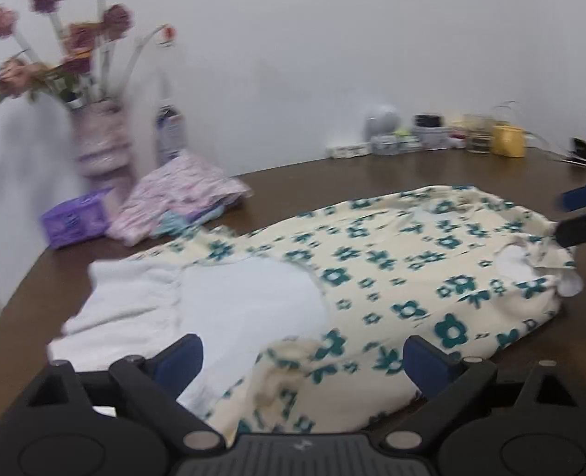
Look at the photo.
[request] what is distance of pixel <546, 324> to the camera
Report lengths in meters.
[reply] 0.226 m
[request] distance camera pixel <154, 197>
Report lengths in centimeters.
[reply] 55.5 cm
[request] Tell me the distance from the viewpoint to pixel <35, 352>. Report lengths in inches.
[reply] 10.5 in
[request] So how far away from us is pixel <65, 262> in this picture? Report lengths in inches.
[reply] 18.3 in
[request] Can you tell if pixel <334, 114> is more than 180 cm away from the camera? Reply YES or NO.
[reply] NO
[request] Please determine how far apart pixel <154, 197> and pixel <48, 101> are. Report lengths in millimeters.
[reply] 436 mm
